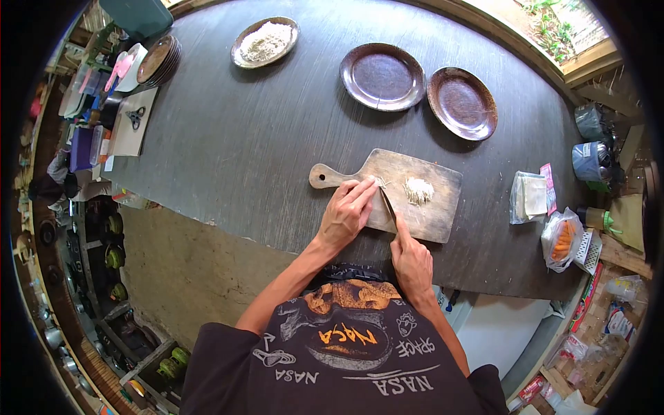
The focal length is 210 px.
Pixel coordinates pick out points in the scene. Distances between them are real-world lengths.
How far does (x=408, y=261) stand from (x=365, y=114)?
1.009 ft

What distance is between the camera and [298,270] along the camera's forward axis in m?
0.380

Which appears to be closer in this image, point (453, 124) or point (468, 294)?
point (453, 124)

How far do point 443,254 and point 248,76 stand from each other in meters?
0.641

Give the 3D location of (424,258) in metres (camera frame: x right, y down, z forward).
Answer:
(0.163, 0.078, 0.360)

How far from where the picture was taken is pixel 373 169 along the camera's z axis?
41.1cm

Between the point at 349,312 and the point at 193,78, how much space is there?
720mm

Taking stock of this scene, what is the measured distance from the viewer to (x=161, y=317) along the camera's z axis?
1.681 m

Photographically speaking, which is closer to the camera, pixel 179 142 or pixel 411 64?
pixel 411 64

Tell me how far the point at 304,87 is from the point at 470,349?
97.9 centimetres

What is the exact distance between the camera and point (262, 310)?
0.352m

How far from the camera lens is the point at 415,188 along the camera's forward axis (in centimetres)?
40.4

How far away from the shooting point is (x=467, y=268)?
0.439m

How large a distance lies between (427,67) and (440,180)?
0.938ft

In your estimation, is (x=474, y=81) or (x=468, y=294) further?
(x=468, y=294)

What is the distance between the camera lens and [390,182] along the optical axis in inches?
16.32

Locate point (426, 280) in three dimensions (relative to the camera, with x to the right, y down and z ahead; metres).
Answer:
(0.168, 0.119, 0.353)

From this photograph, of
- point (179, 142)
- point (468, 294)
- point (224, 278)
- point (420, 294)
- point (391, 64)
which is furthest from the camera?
point (224, 278)

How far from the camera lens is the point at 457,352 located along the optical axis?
1.008 ft

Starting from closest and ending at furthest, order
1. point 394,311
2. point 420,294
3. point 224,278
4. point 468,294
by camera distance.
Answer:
point 394,311 < point 420,294 < point 468,294 < point 224,278

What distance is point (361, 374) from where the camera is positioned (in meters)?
0.175

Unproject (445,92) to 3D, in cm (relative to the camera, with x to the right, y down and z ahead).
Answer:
(25.5, -28.4, 38.0)

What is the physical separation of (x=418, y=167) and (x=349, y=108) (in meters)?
0.192
